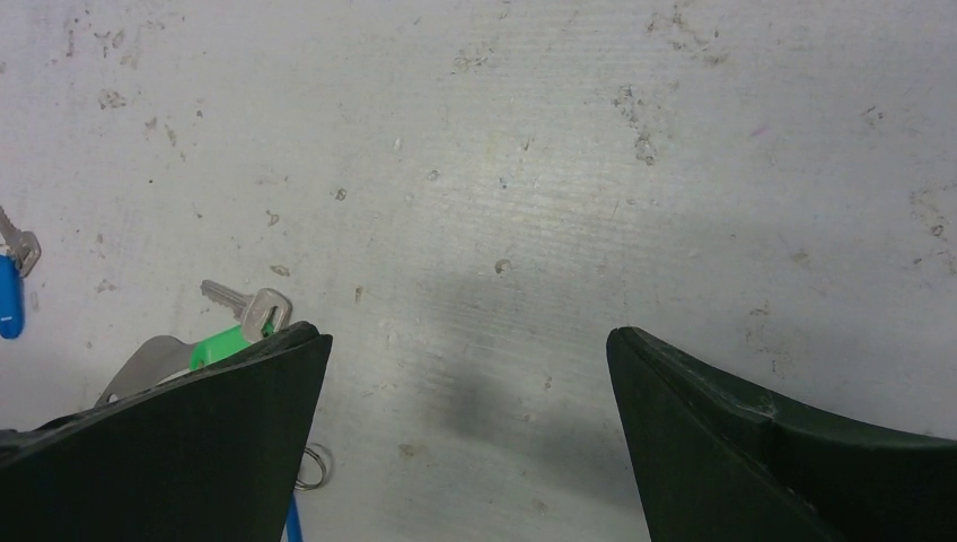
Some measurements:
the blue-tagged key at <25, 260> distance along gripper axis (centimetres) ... 10
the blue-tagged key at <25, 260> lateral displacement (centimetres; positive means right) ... -26
